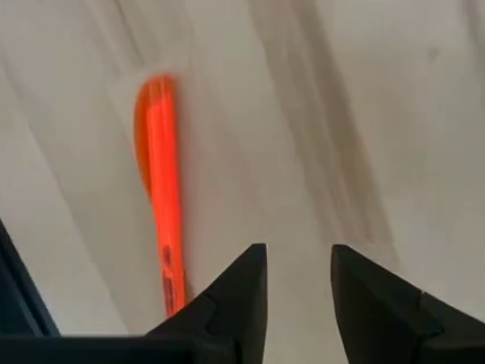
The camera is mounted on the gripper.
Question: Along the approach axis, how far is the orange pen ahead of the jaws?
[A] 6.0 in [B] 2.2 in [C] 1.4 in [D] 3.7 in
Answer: [B]

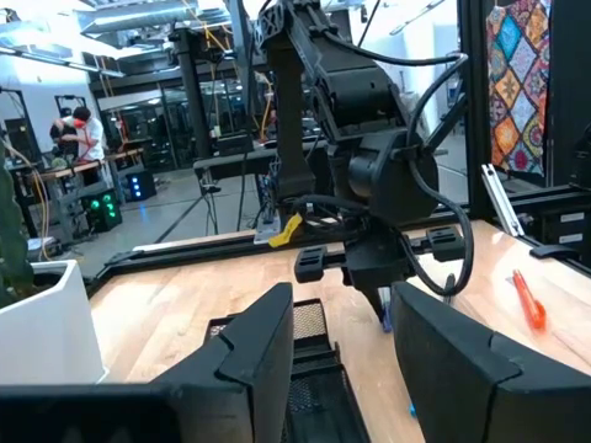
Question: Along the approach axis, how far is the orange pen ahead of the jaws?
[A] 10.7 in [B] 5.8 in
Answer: [A]

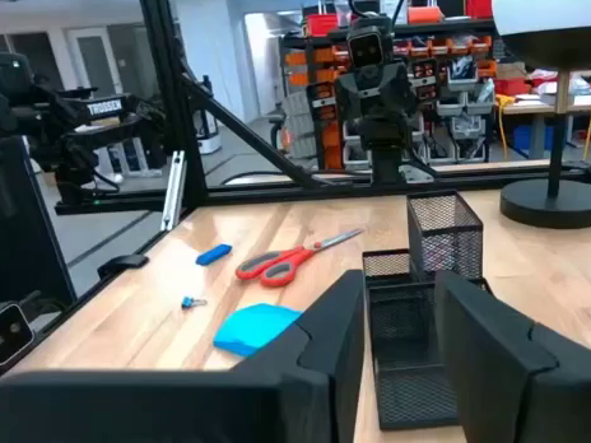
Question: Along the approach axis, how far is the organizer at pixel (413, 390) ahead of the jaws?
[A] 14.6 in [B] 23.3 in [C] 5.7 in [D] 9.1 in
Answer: [C]

